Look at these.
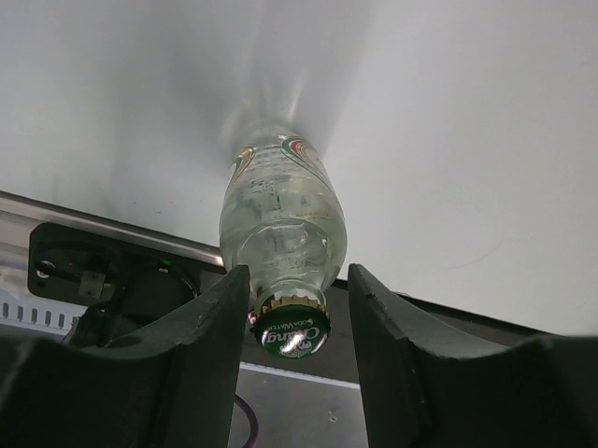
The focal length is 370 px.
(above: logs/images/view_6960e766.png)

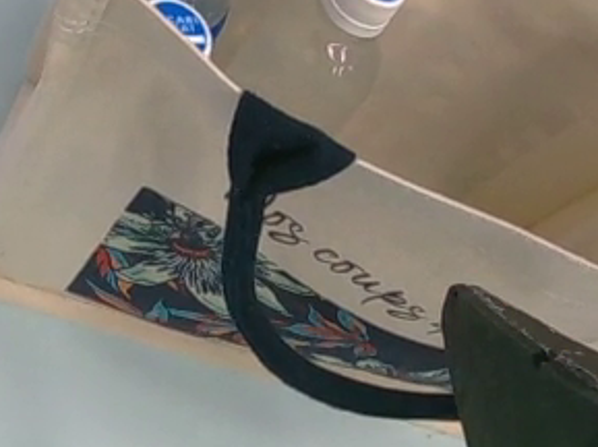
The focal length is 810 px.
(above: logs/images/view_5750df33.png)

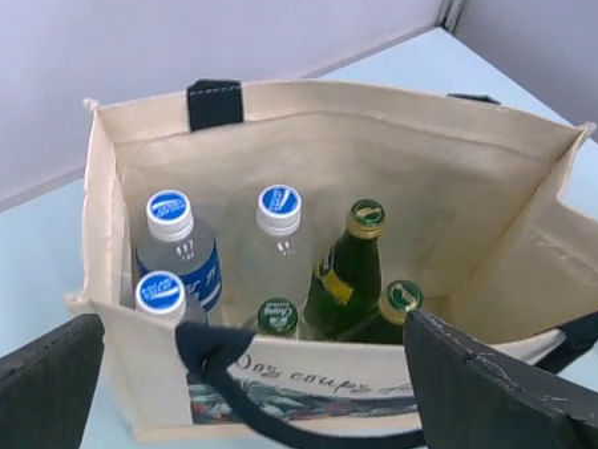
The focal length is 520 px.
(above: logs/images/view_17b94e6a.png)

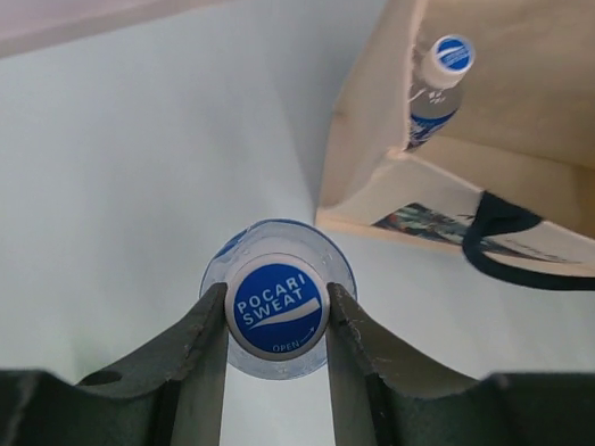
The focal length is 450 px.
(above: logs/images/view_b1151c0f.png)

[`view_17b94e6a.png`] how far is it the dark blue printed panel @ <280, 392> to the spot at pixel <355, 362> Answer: 3 inches
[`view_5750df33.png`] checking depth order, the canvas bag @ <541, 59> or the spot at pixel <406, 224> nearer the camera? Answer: the spot at pixel <406, 224>
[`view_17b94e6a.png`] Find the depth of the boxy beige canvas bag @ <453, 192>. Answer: 16 inches
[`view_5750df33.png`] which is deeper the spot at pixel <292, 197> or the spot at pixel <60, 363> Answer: the spot at pixel <60, 363>
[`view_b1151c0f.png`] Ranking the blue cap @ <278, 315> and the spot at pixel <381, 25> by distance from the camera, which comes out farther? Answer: the spot at pixel <381, 25>
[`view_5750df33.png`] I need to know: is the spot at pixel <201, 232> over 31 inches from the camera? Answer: no
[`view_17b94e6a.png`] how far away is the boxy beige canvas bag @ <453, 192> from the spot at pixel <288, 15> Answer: 15 inches
